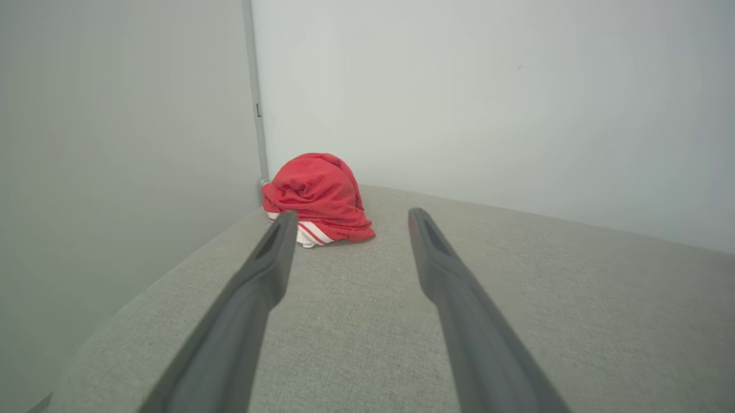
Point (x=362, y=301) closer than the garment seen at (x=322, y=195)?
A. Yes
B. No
A

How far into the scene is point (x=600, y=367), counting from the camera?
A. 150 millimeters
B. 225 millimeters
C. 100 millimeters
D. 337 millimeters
B

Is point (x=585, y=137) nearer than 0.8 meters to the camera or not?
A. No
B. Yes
B

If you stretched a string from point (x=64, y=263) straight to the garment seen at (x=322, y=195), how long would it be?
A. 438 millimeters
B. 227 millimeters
A

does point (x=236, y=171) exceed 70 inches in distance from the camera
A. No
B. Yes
A

